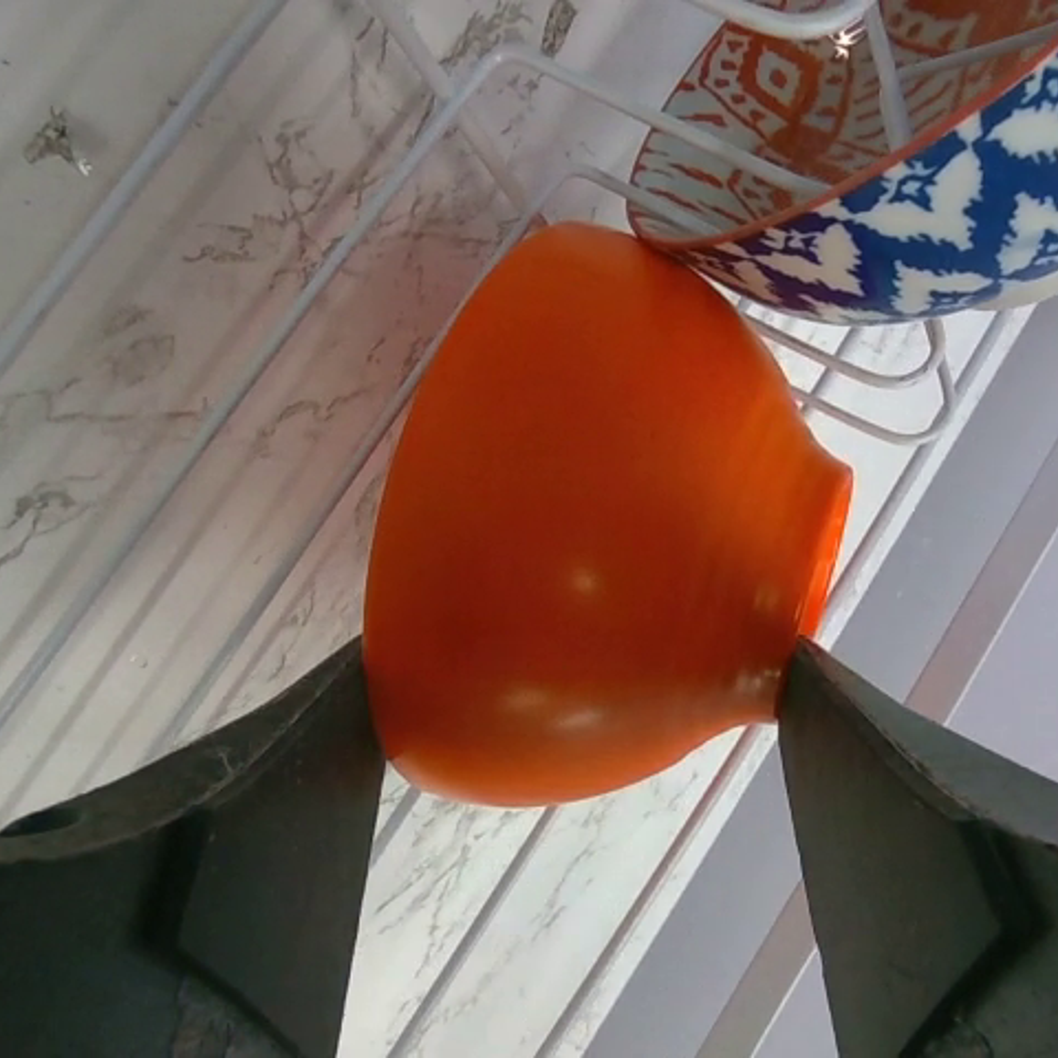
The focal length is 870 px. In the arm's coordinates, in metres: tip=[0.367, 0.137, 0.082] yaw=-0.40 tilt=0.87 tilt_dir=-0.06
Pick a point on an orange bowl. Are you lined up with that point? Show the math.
Orange bowl: at (613, 512)
Where the gripper would land, going straight down: (582, 651)
Offset right in the picture: about -0.006 m (measured in the arm's xy plane; from this camera angle, the point appears right of the landing spot)
Offset up in the picture: about 0.037 m
Picture right, in the arm's axes = (cos(yaw), sin(yaw)) = (cos(-0.40), sin(-0.40)) = (0.921, -0.389)
Picture up, in the arm's axes = (-sin(yaw), cos(yaw)) = (0.389, 0.921)
Move = offset right * picture right + offset up * picture up = -0.006 * (0.921, -0.389) + 0.037 * (0.389, 0.921) = (0.009, 0.036) m
New position = tip + move = (0.367, 0.137) + (0.009, 0.036) = (0.376, 0.173) m
Distance to move = sqrt(0.009^2 + 0.036^2) = 0.037 m
Lined up (within 0.02 m)? 0.037 >= 0.02, so no
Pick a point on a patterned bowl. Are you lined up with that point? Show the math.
Patterned bowl: at (1034, 166)
Where the gripper would land, going straight down: (582, 651)
Offset right in the picture: about 0.032 m
Offset up in the picture: about 0.080 m
Picture right, in the arm's axes = (cos(yaw), sin(yaw)) = (cos(-0.40), sin(-0.40)) = (0.921, -0.389)
Picture up, in the arm's axes = (-sin(yaw), cos(yaw)) = (0.389, 0.921)
Move = offset right * picture right + offset up * picture up = 0.032 * (0.921, -0.389) + 0.080 * (0.389, 0.921) = (0.061, 0.061) m
New position = tip + move = (0.367, 0.137) + (0.061, 0.061) = (0.428, 0.198) m
Distance to move = sqrt(0.061^2 + 0.061^2) = 0.086 m
Lined up (within 0.02 m)? 0.086 >= 0.02, so no
